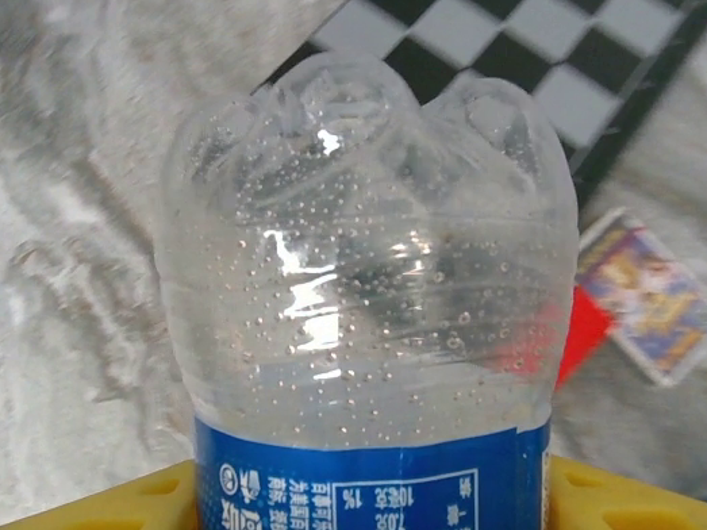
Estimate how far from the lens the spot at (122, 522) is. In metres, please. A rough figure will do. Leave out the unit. 0.07
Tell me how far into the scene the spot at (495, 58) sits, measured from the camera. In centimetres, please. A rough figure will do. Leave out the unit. 30
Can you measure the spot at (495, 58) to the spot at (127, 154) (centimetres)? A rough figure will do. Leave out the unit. 22
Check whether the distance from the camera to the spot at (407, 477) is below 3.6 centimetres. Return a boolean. false
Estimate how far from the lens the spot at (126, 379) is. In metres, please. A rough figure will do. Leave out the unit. 0.28
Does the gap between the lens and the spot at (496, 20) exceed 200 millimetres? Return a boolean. true
